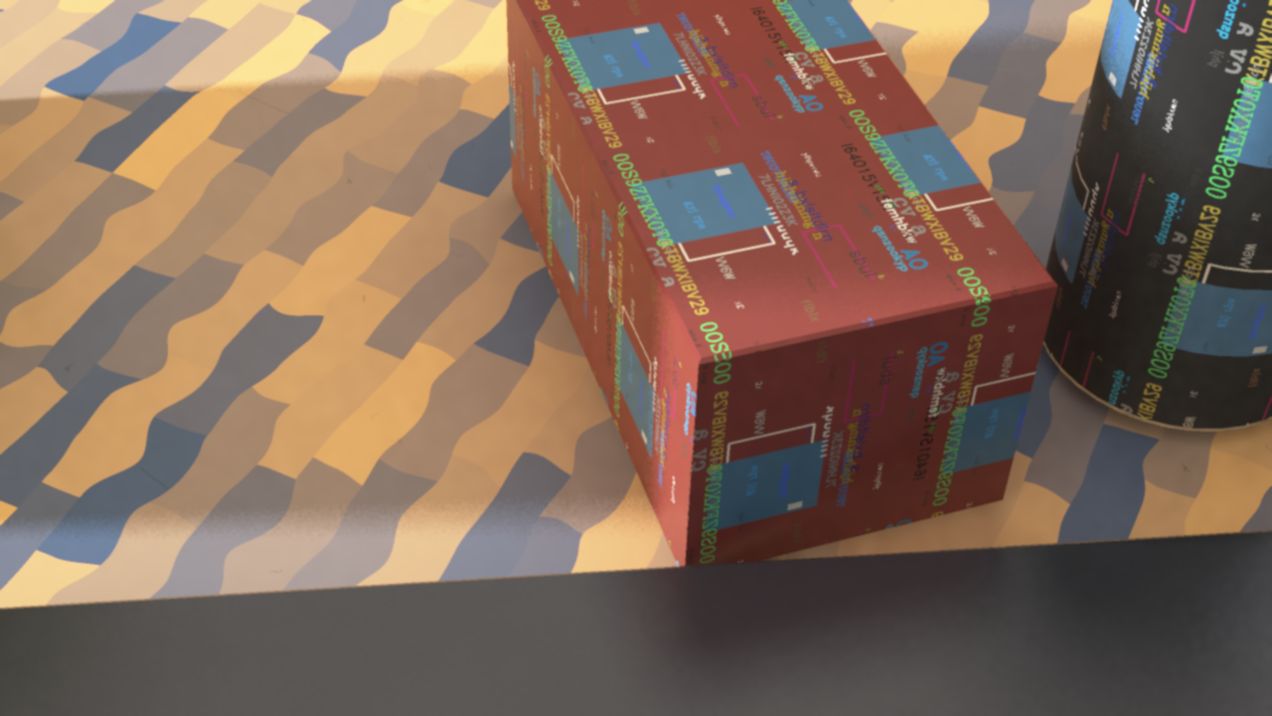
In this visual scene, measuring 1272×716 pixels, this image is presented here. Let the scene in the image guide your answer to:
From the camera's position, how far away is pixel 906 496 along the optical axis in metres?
0.380

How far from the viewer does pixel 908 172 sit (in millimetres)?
371

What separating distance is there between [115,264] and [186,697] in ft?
0.472

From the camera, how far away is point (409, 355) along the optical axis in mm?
422

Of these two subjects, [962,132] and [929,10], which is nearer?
[962,132]

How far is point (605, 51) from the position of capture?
0.399 meters

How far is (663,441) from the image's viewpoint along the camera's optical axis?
36.7 centimetres

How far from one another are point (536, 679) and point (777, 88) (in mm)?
140

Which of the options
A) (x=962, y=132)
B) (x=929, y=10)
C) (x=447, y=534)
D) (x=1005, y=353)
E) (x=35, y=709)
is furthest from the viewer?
(x=929, y=10)

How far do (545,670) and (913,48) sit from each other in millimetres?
250

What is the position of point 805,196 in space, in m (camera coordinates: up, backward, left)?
(0.033, -0.364, -0.035)

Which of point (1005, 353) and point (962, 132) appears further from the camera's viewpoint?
point (962, 132)

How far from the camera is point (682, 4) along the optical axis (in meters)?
0.413

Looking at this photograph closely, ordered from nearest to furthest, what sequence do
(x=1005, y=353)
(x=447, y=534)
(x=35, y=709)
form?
(x=35, y=709)
(x=1005, y=353)
(x=447, y=534)

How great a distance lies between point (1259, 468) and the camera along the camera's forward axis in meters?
0.402

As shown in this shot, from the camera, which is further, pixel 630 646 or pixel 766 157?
pixel 766 157

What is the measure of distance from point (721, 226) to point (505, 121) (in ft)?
0.480

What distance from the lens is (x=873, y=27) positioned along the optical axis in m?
0.524

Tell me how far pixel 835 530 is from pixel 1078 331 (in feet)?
0.253

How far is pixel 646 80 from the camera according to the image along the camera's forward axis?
39.2 centimetres

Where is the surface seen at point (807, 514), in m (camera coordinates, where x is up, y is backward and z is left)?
(-0.033, -0.373, -0.036)

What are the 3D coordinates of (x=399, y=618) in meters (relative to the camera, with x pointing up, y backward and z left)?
(-0.052, -0.352, 0.047)

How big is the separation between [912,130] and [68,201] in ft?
0.725
